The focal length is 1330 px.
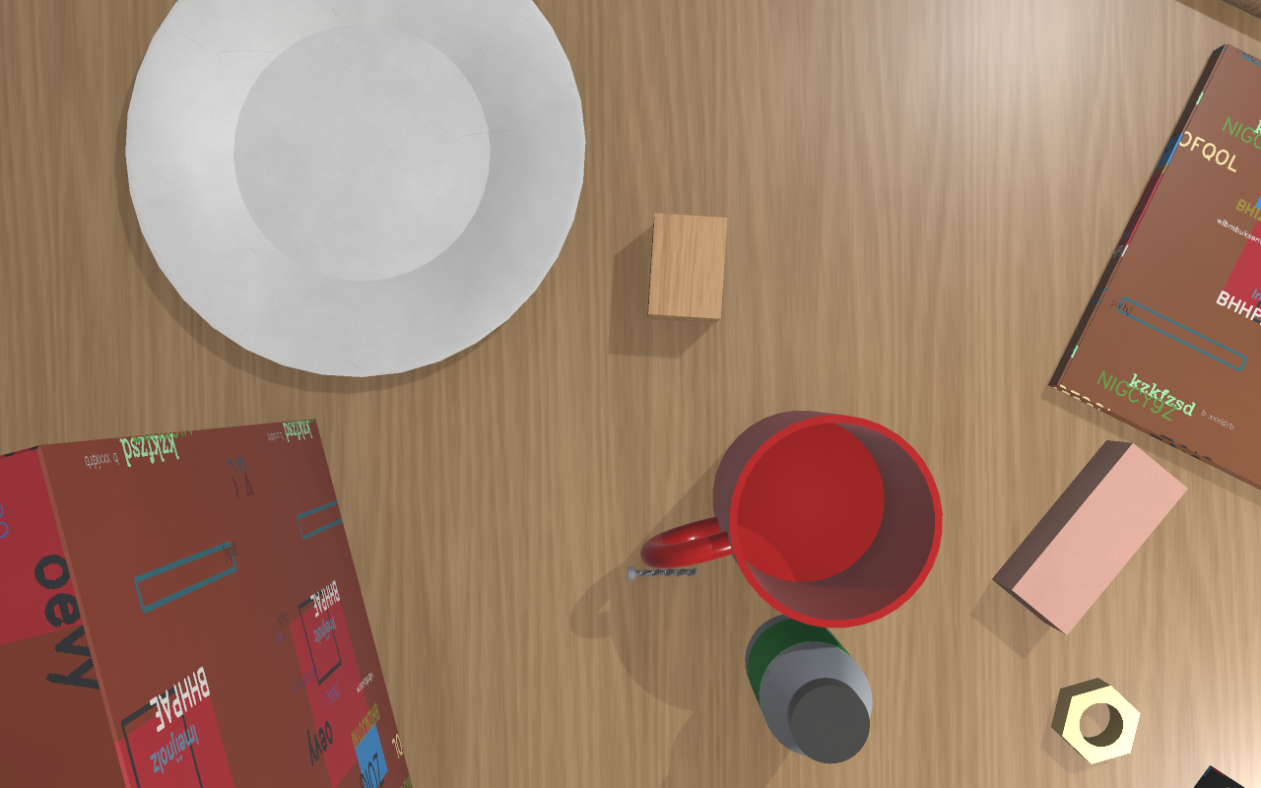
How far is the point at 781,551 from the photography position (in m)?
0.62

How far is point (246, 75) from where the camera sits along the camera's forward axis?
0.62 m

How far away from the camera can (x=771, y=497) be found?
62.0cm

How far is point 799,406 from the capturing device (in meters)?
0.62

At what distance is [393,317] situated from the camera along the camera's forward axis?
613mm

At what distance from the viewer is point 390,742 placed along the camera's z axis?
23.82 inches

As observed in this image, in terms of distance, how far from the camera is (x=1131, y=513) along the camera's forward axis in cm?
59.2

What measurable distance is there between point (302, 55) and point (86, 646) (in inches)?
14.29

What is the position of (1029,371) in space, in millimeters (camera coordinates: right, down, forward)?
(187, -10, 624)

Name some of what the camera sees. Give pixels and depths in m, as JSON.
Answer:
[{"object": "block", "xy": [1090, 534], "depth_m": 0.592}]

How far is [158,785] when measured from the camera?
34.9 cm

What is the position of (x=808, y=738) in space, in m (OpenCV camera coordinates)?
(0.068, 0.131, 0.507)

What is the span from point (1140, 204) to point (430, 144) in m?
0.33

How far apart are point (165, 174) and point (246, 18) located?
0.266 feet

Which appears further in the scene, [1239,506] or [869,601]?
[1239,506]

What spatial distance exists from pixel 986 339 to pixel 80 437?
0.43 m

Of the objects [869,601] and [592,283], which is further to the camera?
[592,283]
